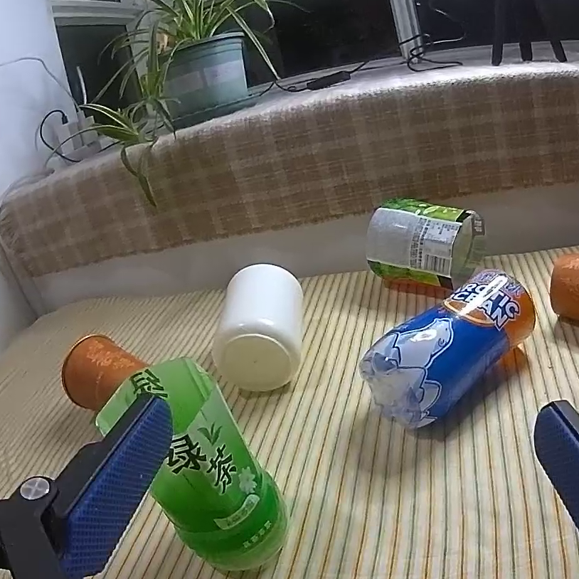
The white cup has a width of 2.7 inches.
